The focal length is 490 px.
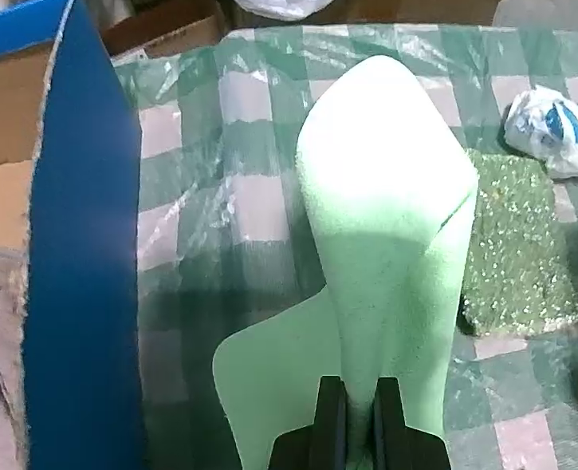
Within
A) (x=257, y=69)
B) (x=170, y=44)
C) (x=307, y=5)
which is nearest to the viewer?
(x=257, y=69)

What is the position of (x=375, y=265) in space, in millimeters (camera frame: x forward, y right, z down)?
(112, 20, 7)

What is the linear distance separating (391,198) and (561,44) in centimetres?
27.4

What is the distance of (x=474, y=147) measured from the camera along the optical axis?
0.273 meters

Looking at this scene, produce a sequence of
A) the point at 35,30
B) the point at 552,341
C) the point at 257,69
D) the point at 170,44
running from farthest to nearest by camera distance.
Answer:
the point at 170,44
the point at 257,69
the point at 552,341
the point at 35,30

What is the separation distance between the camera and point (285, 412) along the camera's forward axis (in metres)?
0.129

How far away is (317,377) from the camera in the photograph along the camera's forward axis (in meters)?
0.130

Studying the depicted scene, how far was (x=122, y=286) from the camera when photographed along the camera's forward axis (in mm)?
216

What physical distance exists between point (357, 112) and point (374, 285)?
0.142 feet

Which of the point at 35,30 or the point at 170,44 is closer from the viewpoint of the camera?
the point at 35,30

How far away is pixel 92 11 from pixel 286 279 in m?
0.661

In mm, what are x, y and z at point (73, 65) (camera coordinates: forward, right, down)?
(176, -88, -68)

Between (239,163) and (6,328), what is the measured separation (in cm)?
13.9

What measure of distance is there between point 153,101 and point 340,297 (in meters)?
0.222

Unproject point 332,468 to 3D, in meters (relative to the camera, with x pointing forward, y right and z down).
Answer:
(0.081, 0.007, 0.042)

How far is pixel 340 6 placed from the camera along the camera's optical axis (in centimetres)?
49.6

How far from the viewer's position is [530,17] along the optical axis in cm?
84.9

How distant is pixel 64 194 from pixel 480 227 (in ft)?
0.633

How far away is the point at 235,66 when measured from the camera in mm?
273

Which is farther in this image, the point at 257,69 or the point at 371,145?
the point at 257,69

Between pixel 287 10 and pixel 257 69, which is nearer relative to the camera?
pixel 257 69

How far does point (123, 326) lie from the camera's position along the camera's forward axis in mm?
208

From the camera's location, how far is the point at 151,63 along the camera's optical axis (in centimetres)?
29.4
